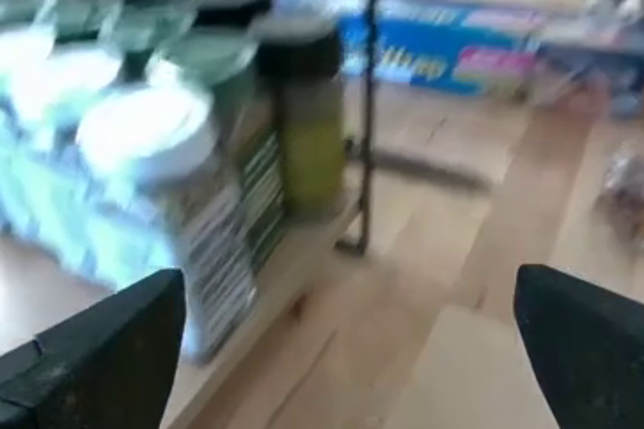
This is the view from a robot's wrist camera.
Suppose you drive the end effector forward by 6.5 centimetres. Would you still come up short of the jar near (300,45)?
yes
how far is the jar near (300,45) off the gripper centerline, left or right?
left 0.7 centimetres
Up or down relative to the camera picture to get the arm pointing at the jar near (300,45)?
up
